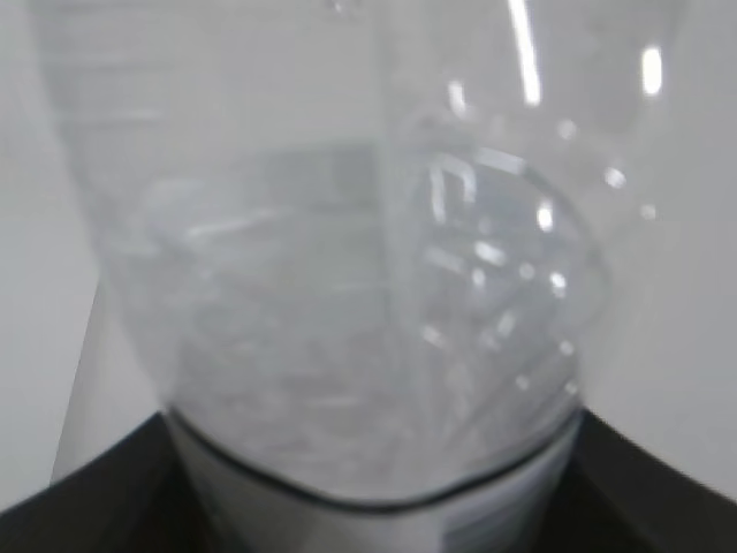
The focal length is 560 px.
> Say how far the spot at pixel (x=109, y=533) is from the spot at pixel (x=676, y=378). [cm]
Approximately 33.0 cm
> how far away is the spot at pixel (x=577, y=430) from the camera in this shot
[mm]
Approximately 88 mm
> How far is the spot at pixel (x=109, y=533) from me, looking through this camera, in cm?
Approximately 6.1 cm
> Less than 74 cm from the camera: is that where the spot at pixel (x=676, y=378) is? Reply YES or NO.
YES
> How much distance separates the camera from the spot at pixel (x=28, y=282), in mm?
Approximately 415 mm
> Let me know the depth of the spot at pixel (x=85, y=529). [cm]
Approximately 6.2 cm
